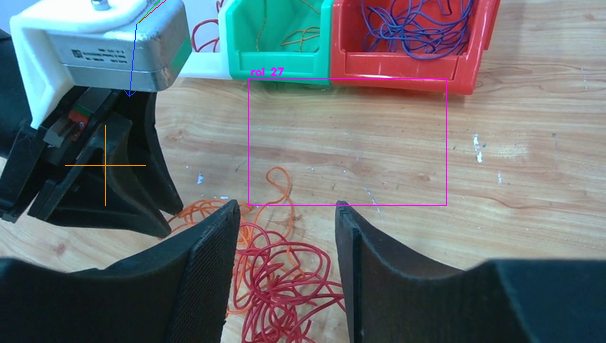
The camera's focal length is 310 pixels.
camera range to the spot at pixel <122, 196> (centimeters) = 17.8
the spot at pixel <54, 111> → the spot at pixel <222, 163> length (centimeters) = 18.2
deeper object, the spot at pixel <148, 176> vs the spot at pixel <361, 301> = spot at pixel <148, 176>
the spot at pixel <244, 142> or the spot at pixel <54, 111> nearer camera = spot at pixel <54, 111>
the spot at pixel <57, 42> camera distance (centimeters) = 11.6
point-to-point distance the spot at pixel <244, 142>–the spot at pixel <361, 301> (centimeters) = 26.0
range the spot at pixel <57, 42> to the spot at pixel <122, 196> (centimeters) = 9.0
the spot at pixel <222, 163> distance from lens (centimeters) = 31.6
